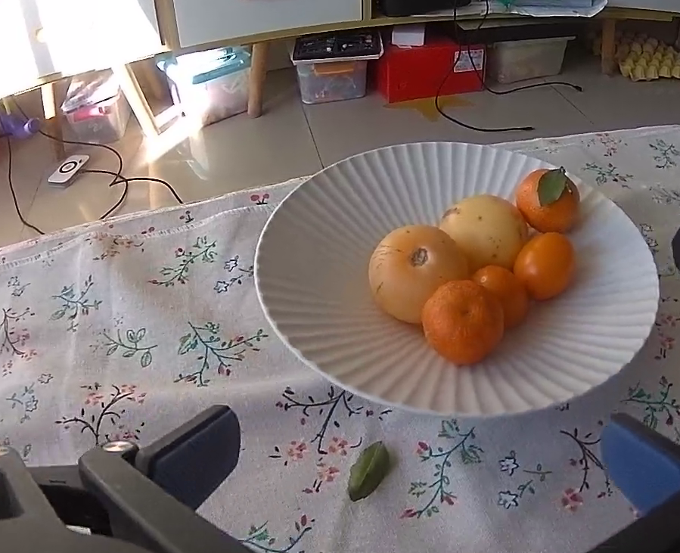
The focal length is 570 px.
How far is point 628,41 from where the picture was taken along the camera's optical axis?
1218 millimetres

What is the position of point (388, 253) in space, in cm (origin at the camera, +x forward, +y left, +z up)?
(27.8, -2.4, 1.2)

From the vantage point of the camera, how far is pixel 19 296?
342mm

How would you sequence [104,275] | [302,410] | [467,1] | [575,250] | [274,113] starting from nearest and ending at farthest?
[302,410], [575,250], [104,275], [467,1], [274,113]

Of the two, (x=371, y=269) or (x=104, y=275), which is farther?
(x=104, y=275)

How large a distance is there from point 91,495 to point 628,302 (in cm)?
25.6

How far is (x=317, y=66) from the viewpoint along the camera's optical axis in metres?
1.108

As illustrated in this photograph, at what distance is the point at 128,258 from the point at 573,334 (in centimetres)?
27.7

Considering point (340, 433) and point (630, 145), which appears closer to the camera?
point (340, 433)

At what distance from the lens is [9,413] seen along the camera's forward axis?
0.887ft

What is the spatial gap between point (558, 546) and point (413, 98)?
108.7 centimetres

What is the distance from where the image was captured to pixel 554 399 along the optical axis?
212mm

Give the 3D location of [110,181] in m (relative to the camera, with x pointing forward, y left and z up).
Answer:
(1.019, 0.448, 0.182)

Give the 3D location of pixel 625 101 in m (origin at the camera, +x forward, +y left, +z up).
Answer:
(1.162, -0.660, 0.420)

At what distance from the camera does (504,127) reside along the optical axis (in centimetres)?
107.7

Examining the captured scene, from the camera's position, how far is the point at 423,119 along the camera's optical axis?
43.70 inches

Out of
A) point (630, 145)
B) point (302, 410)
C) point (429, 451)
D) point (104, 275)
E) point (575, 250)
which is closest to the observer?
point (429, 451)

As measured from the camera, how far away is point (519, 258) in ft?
0.932

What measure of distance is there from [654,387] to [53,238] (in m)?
0.409

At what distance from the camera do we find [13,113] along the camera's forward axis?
102.6 cm

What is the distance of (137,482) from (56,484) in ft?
0.054

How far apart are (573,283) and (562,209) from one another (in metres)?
0.041

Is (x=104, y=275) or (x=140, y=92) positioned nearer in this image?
(x=104, y=275)
